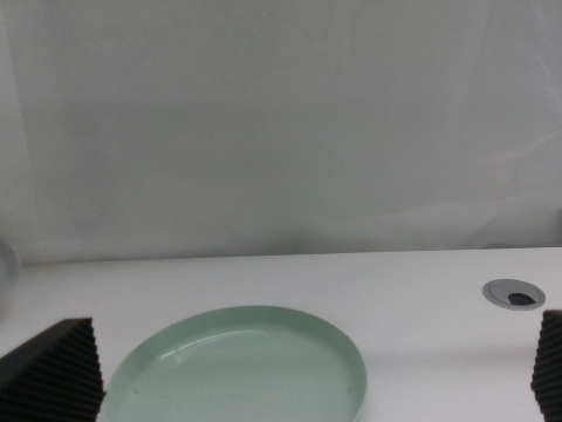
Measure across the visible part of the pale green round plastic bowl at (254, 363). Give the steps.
Real size ~ 18.4 cm
Edges: (122, 363), (363, 363)
Size in the image = 363 - 122 = 241 px
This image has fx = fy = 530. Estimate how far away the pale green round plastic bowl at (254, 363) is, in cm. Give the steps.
Distance = focal length * real size / size in the image = 530 * 18.4 / 241 = 40.5 cm
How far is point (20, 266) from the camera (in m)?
0.603
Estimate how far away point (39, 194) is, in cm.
58.1
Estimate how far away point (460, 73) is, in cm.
56.3
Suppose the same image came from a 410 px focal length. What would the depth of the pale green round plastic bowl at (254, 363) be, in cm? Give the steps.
Distance = focal length * real size / size in the image = 410 * 18.4 / 241 = 31.3 cm
